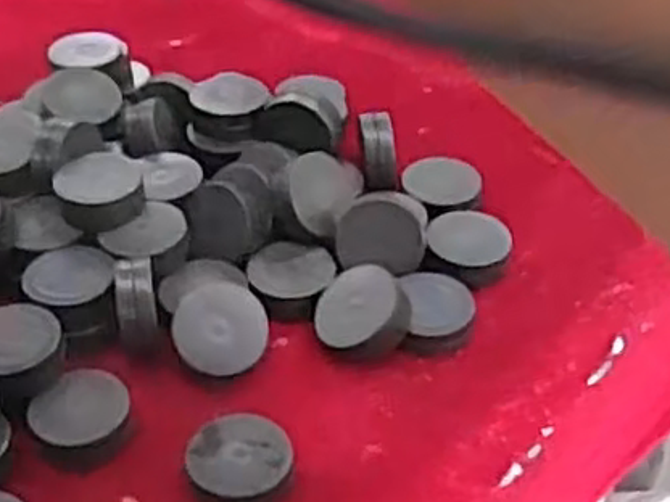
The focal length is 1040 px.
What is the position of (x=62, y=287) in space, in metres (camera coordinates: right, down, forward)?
(-0.096, 0.013, 0.364)

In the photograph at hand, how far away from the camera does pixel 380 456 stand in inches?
13.12

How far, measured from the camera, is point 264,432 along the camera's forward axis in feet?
1.067

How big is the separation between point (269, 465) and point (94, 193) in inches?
5.23

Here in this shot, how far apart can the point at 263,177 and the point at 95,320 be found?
0.087 meters

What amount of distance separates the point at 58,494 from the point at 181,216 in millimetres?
118

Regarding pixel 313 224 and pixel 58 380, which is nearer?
pixel 58 380

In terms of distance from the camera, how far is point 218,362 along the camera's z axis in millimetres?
352

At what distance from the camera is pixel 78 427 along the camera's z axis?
0.334 m

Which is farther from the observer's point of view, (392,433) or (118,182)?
(118,182)

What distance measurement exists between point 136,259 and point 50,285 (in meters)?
0.031

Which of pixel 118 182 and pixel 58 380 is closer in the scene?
pixel 58 380

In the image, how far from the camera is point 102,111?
435mm

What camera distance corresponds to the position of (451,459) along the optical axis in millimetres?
331

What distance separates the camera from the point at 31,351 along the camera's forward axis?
0.338m

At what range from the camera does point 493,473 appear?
0.325 meters

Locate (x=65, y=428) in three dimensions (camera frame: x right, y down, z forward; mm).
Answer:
(-87, 58, 334)

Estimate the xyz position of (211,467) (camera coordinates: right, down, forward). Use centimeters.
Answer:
(-3.8, 6.6, 31.4)

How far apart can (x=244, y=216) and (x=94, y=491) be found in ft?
0.396

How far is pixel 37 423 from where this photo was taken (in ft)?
1.092
